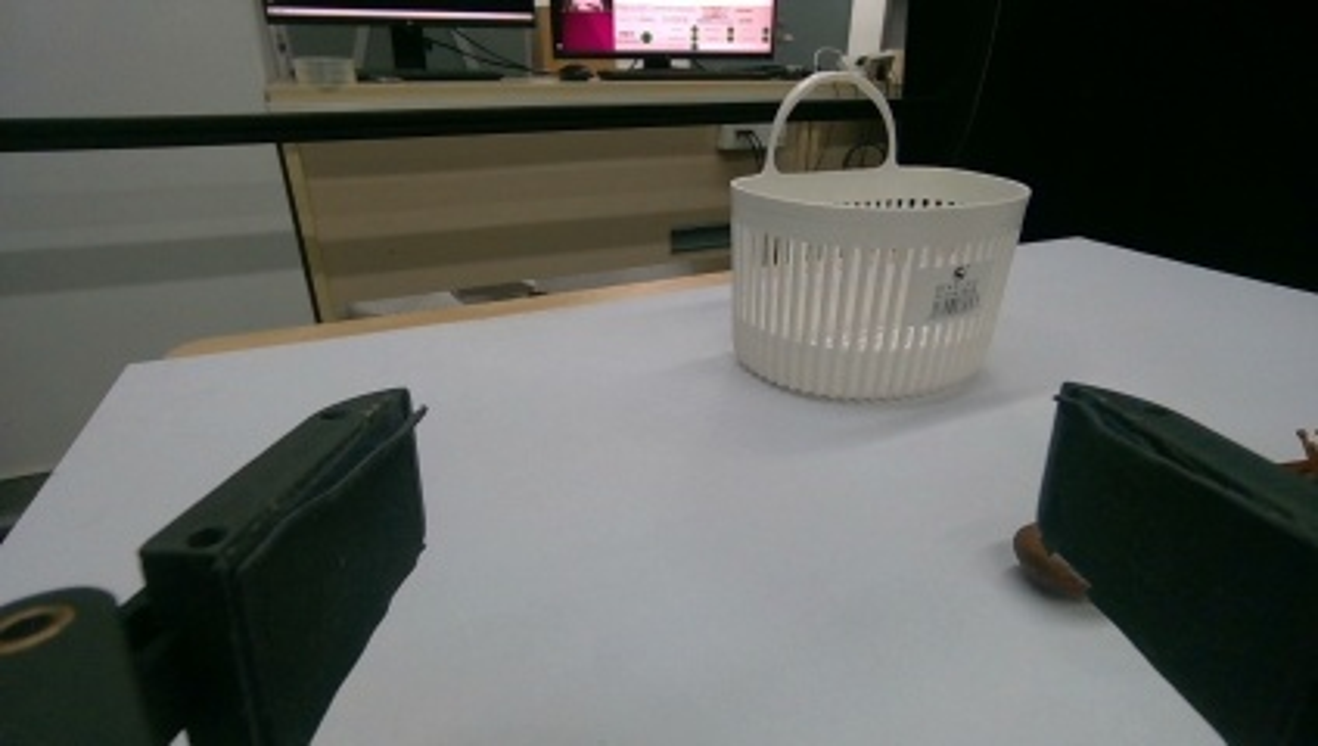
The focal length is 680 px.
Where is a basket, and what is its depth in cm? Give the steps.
Position in the image: (875, 281)
Edge pixels: (730, 197), (1009, 273)
Apparent span = sqrt((1009 - 730)^2 + (273 - 197)^2) = 289 px
Real span ≈ 14.6 cm
Distance from the camera = focal length * real span / apparent span = 680 * 14.6 / 289 = 34.4 cm
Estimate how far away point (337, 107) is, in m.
1.210
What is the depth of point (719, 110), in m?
1.248
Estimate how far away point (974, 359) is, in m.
0.360
